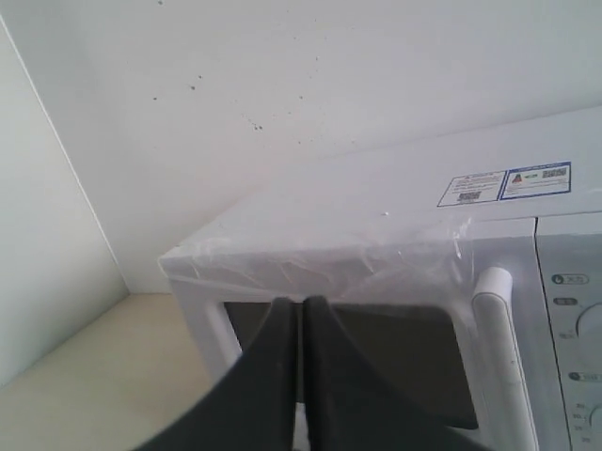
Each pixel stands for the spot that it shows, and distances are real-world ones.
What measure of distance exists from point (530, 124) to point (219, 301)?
0.374 m

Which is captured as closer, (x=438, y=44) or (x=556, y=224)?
(x=556, y=224)

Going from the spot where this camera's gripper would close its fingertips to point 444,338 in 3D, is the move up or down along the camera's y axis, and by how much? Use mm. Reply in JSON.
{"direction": "down", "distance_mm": 64}

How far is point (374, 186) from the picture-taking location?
465 millimetres

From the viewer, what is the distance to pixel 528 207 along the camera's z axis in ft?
1.038

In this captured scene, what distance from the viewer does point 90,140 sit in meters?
0.942

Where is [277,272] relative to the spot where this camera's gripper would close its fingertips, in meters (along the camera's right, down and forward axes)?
(-0.020, 0.022, 0.272)

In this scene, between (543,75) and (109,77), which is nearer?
(543,75)

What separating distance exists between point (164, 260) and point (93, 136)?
1.910 ft

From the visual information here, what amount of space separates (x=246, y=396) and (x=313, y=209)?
38.3 cm

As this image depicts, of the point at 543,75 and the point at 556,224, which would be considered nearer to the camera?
the point at 556,224

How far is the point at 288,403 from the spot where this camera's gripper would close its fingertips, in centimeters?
4.7

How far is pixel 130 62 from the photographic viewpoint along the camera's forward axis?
798 mm

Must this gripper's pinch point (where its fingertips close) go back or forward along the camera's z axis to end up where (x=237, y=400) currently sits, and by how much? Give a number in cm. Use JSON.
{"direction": "back", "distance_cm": 4.7}

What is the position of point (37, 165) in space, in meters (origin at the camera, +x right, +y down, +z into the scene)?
(-0.538, -0.082, 0.960)

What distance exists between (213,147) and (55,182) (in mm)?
427

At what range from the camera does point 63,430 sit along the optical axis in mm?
690

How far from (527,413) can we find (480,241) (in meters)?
0.115

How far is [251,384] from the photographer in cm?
7.7

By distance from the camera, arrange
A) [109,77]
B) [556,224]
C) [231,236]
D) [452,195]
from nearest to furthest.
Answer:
[556,224], [452,195], [231,236], [109,77]

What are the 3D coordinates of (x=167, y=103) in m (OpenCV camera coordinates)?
(-0.224, -0.174, 0.793)

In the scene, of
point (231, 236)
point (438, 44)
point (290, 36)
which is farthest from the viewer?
point (290, 36)

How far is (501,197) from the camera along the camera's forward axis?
343mm

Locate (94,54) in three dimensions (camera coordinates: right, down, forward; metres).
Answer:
(-0.364, -0.271, 0.832)

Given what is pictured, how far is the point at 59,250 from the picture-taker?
39.06 inches

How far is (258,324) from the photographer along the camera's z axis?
0.446m

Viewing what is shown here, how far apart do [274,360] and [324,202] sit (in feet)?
1.261
